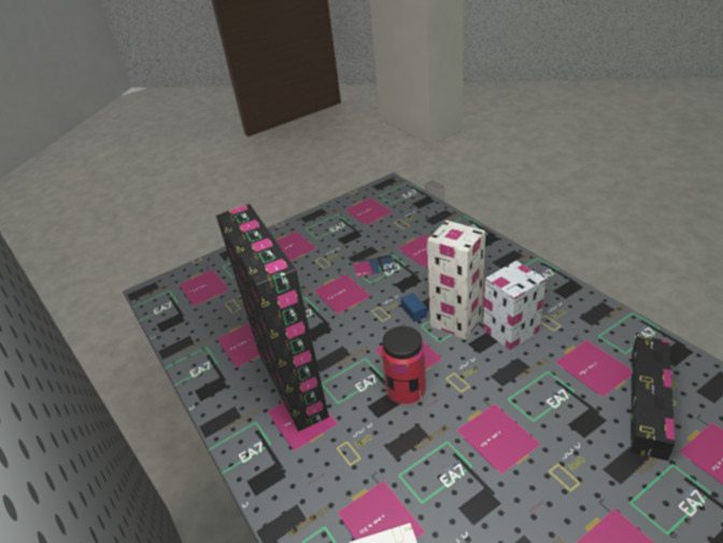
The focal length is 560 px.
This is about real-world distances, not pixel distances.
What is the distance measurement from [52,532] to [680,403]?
83.9 centimetres

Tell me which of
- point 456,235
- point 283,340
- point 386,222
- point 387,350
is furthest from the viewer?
point 386,222

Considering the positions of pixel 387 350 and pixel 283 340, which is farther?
pixel 387 350

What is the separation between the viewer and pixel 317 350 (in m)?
1.021

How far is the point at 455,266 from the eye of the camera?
91.6 cm

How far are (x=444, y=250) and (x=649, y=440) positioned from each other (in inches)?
15.53

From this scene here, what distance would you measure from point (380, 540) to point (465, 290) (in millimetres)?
416

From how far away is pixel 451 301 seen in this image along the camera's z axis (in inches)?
38.16

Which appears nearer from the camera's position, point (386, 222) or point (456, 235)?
point (456, 235)

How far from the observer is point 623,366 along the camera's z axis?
922mm

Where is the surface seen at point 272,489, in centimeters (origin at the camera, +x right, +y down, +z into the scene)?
(-12.9, 31.6, 81.2)

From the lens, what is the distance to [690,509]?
0.732 meters

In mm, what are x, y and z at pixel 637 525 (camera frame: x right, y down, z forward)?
(353, 324, 722)

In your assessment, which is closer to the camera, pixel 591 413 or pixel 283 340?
pixel 283 340

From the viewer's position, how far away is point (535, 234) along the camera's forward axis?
2.519 meters

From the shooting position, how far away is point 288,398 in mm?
834

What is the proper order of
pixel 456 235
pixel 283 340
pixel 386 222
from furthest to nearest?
pixel 386 222 > pixel 456 235 > pixel 283 340

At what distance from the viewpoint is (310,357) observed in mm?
809

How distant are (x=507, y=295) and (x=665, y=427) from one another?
286 millimetres

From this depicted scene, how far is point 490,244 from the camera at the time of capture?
3.999 feet

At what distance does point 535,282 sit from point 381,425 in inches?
13.35

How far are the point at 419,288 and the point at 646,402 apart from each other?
457 millimetres

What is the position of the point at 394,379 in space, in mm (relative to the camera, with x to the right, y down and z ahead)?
(51, 168, 871)
